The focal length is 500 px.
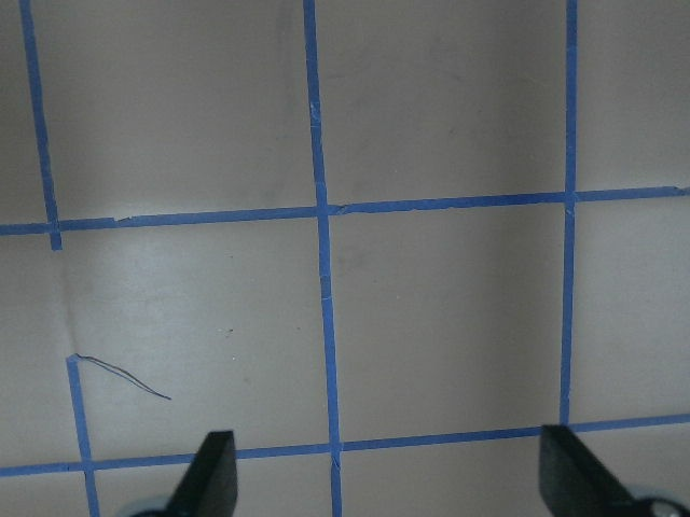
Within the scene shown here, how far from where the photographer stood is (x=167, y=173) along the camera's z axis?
0.456m

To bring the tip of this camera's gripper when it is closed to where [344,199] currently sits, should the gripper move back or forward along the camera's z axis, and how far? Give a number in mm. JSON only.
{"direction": "forward", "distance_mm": 309}

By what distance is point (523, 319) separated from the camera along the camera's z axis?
49.9cm

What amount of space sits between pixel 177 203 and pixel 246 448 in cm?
25.3

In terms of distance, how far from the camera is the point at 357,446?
1.680ft

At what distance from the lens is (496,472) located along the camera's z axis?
0.526 m

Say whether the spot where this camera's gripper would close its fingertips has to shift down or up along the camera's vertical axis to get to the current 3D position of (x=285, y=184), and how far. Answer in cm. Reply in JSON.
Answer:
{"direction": "up", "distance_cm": 12.6}

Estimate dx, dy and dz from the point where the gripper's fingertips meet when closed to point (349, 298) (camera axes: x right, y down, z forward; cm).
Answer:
(-0.9, -1.9, 32.6)

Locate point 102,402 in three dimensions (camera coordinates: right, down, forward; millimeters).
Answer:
(-238, 140, 488)

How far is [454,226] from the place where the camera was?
18.90 inches

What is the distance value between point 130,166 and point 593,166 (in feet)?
1.414

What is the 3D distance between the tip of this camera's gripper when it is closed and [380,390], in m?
0.352

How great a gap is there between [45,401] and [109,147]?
0.254 metres

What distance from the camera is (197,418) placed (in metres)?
0.497

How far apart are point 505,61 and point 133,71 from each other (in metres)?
0.333

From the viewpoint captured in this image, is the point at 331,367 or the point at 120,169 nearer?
the point at 120,169

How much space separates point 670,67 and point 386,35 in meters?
0.269

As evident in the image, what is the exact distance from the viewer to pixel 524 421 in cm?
51.8

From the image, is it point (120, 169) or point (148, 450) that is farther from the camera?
point (148, 450)

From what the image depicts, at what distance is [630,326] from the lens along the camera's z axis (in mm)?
508

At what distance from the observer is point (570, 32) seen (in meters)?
0.456

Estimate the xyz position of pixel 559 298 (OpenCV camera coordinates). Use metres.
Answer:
(0.210, 0.040, 0.498)

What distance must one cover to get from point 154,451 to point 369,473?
0.217 meters

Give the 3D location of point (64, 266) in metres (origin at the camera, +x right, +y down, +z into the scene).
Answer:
(-0.262, 0.007, 0.464)

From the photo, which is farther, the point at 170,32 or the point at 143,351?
the point at 143,351
